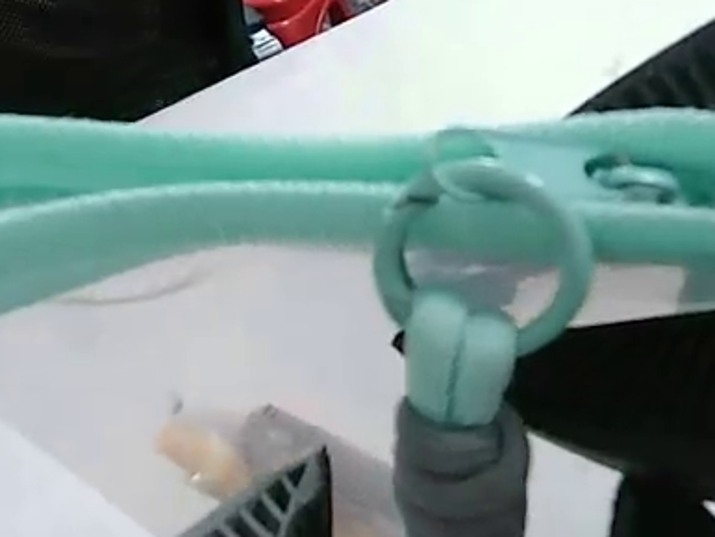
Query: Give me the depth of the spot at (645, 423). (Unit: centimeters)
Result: 9.6 centimeters
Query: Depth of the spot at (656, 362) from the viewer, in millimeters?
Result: 98 millimeters
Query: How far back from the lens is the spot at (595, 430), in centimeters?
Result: 10.0 centimeters
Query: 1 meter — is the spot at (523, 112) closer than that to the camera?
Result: yes
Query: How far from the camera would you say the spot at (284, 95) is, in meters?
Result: 0.444 meters
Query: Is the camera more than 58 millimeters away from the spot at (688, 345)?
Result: yes
